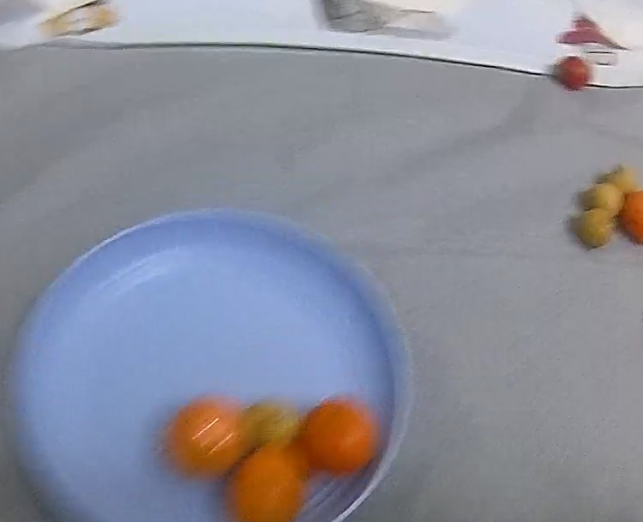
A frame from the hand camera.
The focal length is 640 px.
<question>Checking: how far is the plate @ (119, 328) from my camera right now, in cm? Answer in JSON.</question>
<answer>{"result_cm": 32.9}</answer>
<question>the depth at the point at (304, 492), in cm? Answer in JSON.</question>
<answer>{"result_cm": 27.7}</answer>
<question>How much distance lies between the point at (254, 162) and the plate @ (119, 328), point to point, in cm? Answer in JSON.</question>
<answer>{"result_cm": 15.6}</answer>
<question>Tell me the distance between the point at (597, 423) and the point at (542, 423). In cm, please. Answer in JSON.</question>
<answer>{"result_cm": 3.8}</answer>
